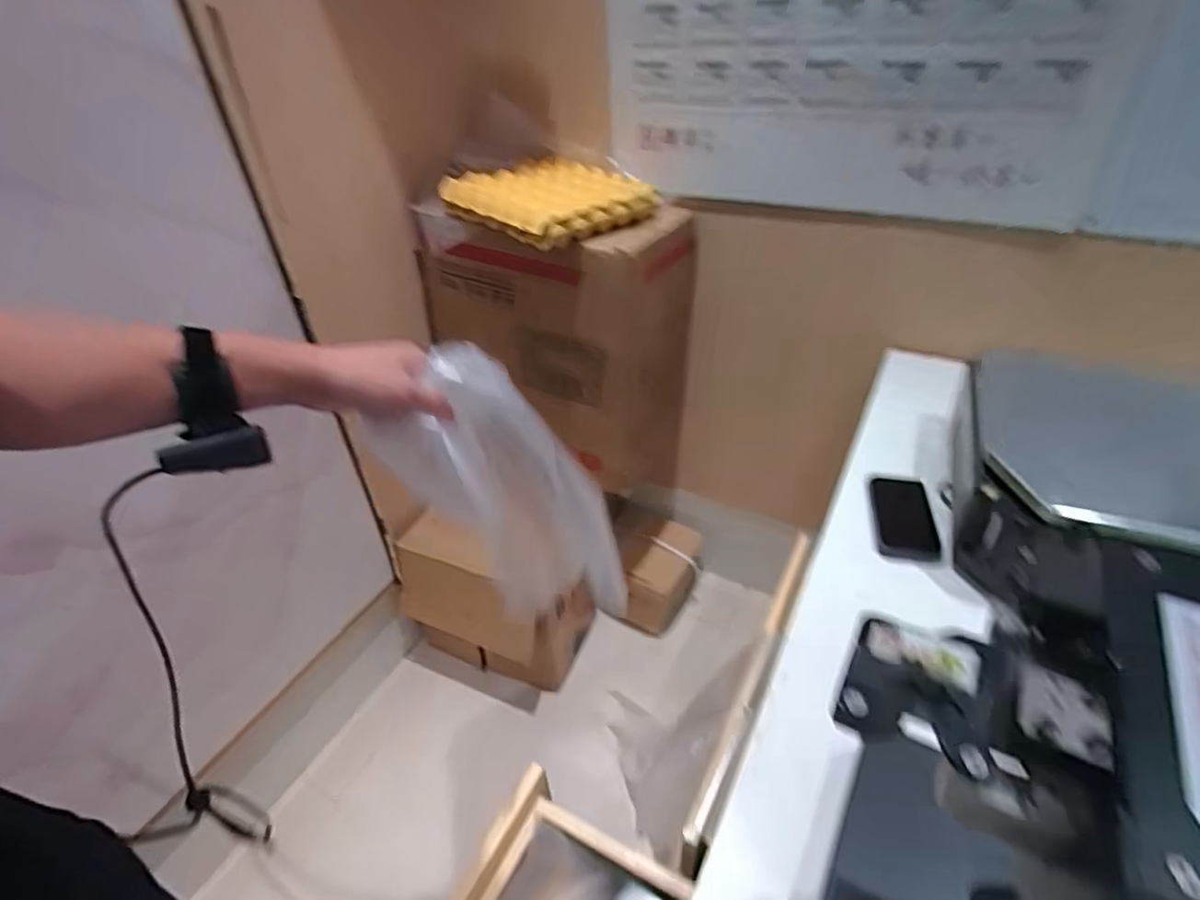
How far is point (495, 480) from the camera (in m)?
0.559
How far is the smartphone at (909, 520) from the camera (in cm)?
81.7
